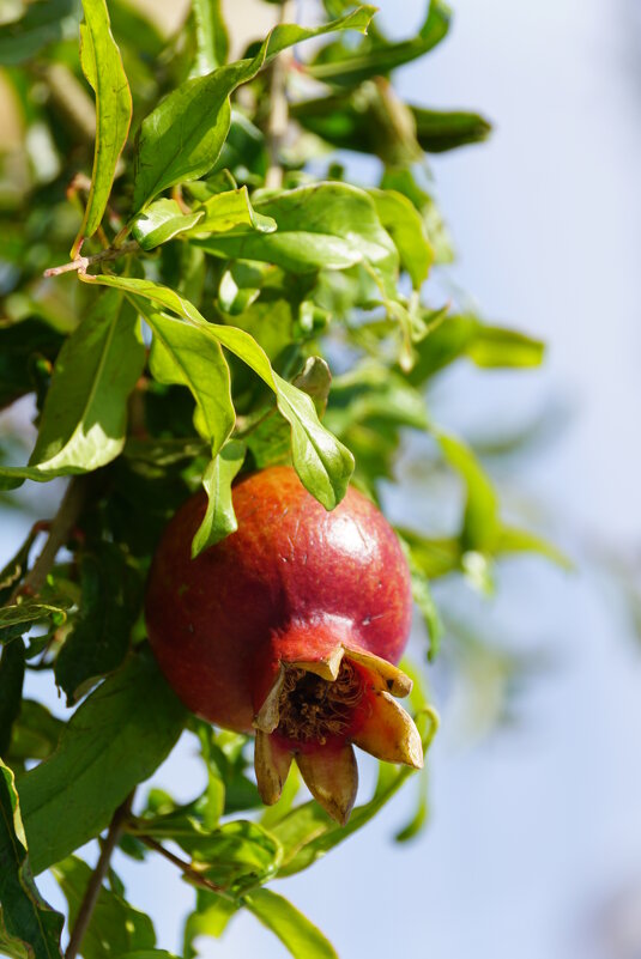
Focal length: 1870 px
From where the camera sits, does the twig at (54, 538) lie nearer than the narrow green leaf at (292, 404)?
no
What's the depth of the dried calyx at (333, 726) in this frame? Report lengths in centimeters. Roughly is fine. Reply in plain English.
In camera coordinates, the dried calyx at (333, 726) has a depth of 49 centimeters.
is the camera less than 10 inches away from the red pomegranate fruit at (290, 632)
no
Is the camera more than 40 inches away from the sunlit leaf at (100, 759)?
no
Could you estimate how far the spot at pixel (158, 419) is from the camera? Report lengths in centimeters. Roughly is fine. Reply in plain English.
The camera is separated from the spot at pixel (158, 419) by 57 centimeters.
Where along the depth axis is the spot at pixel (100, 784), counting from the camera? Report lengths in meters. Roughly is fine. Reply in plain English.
Along the camera's viewing axis, the spot at pixel (100, 784) is 0.49 meters out.
